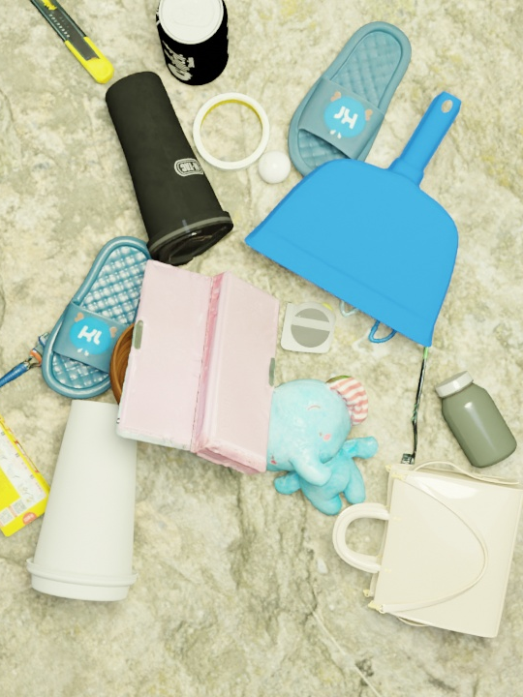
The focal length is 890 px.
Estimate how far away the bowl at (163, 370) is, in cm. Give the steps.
Edges: (163, 307), (163, 446)
True size across the line of sight ≈ 16.1 cm
Size in pixels = 446 - 307 = 139 px
Distance = focal length * true size / size in pixels = 890 * 16.1 / 139 = 103.1 cm
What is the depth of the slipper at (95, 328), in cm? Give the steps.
Edges: (121, 237), (64, 396)
True size across the line of sight ≈ 20.6 cm
Size in pixels = sqrt((121 - 64)^2 + (396 - 237)^2) = 169 px
Distance = focal length * true size / size in pixels = 890 * 20.6 / 169 = 108.5 cm
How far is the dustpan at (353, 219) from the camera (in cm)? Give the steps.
Edges: (429, 105), (429, 346)
True size across the line of sight ≈ 27.6 cm
Size in pixels = 346 - 105 = 241 px
Distance = focal length * true size / size in pixels = 890 * 27.6 / 241 = 101.9 cm
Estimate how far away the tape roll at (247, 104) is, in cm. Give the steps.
Edges: (192, 129), (270, 129)
True size across the line of sight ≈ 9.6 cm
Size in pixels = 270 - 192 = 78 px
Distance = focal length * true size / size in pixels = 890 * 9.6 / 78 = 109.5 cm
